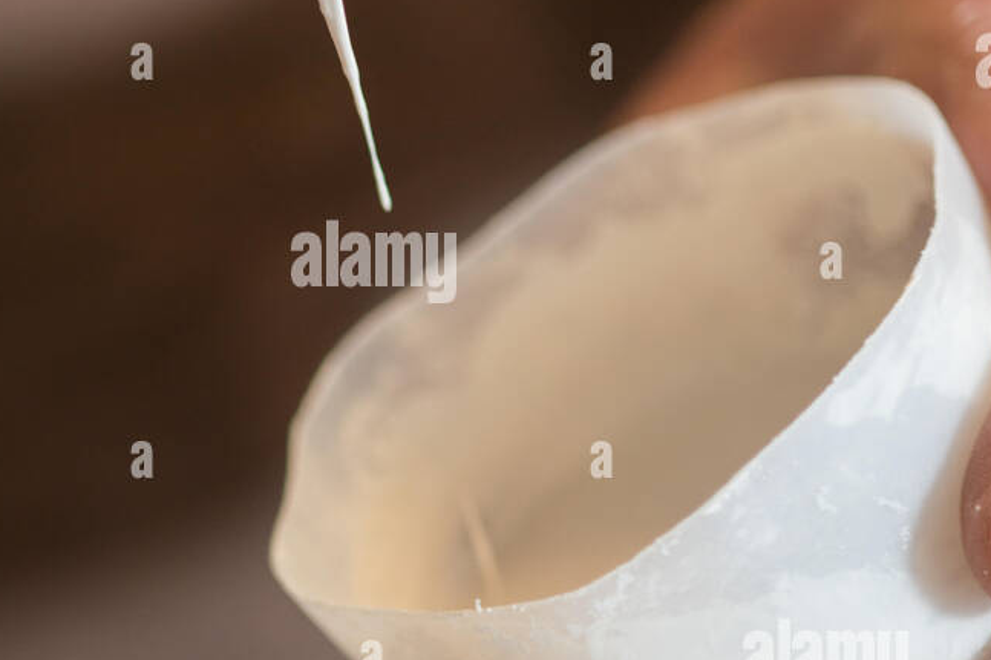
1. Camera-to-cup rim at (555, 186) range, in m?
The cup rim at (555, 186) has a depth from the camera of 0.280 m.
2. Camera-to-spot at (477, 287) range, in m?
The spot at (477, 287) has a depth from the camera of 0.285 m.
3. Camera-to-spot at (377, 207) range, in m?
The spot at (377, 207) has a depth from the camera of 0.328 m.
4. Camera-to-spot at (32, 409) range, in m?
The spot at (32, 409) has a depth from the camera of 0.323 m.
5. Camera-to-spot at (395, 565) range, in m?
The spot at (395, 565) has a depth from the camera of 0.283 m.
6. How far does the spot at (377, 207) sit from the cup rim at (555, 186), in m?
Going straight from the cup rim at (555, 186) to the spot at (377, 207) covers 0.050 m.
